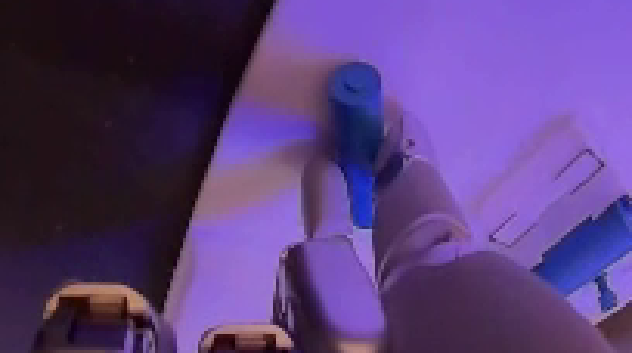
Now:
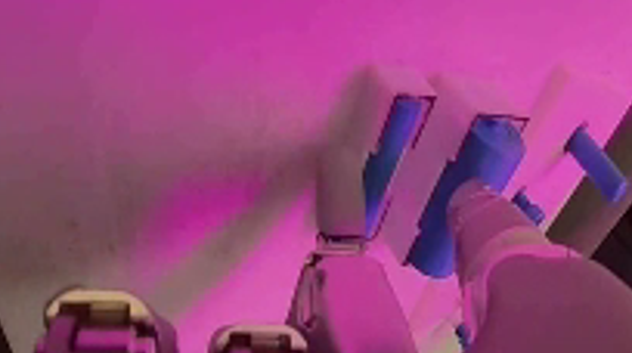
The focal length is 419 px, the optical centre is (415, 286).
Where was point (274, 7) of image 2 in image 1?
[540, 37]
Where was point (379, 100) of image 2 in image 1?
[569, 145]
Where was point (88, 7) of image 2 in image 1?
out of view
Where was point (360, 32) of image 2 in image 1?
[575, 89]
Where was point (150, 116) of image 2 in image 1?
[429, 54]
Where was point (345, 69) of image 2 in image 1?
[553, 108]
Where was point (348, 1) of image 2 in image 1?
[580, 63]
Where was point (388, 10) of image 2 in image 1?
[597, 84]
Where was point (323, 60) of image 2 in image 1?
[545, 93]
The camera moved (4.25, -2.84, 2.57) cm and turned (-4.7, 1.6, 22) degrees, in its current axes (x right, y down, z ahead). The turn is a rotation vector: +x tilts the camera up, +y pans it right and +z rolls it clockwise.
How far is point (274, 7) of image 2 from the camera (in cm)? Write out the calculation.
Match in image 1: (540, 37)
Lens distortion: too large to triangulate
Depth ≈ 9.1 cm
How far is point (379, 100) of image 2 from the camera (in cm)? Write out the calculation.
Match in image 1: (569, 145)
Lens distortion: too large to triangulate
Depth ≈ 12.1 cm
